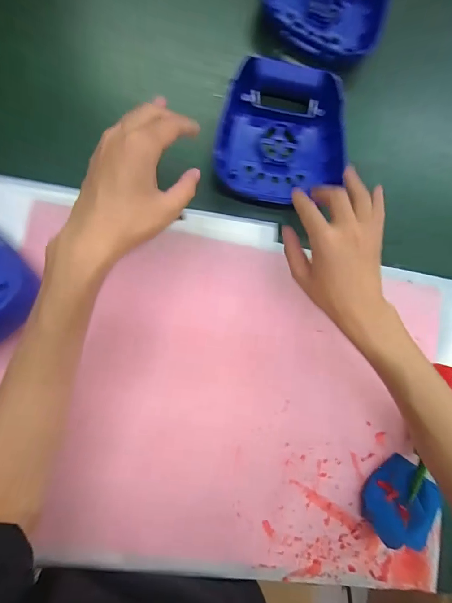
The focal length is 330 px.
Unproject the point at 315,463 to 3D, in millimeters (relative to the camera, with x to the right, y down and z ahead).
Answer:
(111, 200, 410)

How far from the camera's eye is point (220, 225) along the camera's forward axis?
424 mm

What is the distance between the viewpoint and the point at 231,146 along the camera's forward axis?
1.431 ft

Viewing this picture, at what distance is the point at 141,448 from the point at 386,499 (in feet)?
0.99

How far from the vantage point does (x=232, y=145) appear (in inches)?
17.20

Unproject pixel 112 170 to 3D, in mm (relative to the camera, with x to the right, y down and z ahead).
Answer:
(-81, -93, 236)

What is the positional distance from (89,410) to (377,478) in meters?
0.36

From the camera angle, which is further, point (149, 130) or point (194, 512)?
point (194, 512)

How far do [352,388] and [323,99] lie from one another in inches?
14.86

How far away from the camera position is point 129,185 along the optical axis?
238 millimetres

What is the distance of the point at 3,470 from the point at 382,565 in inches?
17.44

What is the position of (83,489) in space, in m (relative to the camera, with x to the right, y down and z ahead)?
(-0.161, 0.213, 0.376)

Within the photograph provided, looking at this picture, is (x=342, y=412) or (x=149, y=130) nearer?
(x=149, y=130)

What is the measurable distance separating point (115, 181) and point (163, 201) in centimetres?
3.8

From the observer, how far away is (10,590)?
0.22m

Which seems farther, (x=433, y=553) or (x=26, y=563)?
(x=433, y=553)

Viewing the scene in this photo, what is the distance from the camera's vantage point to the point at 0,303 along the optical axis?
1.019 feet

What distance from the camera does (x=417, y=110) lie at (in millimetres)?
624

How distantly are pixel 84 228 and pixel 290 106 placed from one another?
339mm

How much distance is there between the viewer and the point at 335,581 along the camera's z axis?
15.69 inches

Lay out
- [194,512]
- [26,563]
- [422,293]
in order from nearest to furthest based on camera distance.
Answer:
[26,563]
[194,512]
[422,293]

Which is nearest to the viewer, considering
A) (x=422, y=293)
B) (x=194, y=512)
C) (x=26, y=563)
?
(x=26, y=563)

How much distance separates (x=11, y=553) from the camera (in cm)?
23.3
